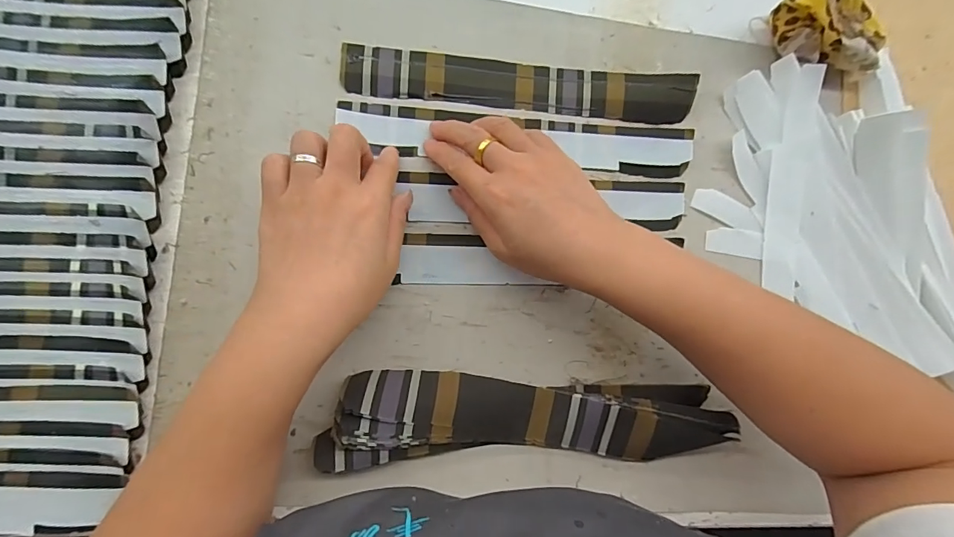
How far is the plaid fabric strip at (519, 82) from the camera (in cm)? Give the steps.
Opposite edges: (340, 68), (693, 102)
Actual size ≈ 26.2 cm
Apparent size = √((693 - 340)² + (102 - 68)²) = 355 px
Focal length ≈ 440 px
Distance from the camera = focal length · actual size / apparent size = 440 · 26.2 / 355 = 32.5 cm
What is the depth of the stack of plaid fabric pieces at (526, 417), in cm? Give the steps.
Opposite edges: (317, 436), (737, 417)
Actual size ≈ 27.9 cm
Apparent size = √((737 - 317)² + (436 - 417)²) = 420 px
Distance from the camera = focal length · actual size / apparent size = 440 · 27.9 / 420 = 29.2 cm
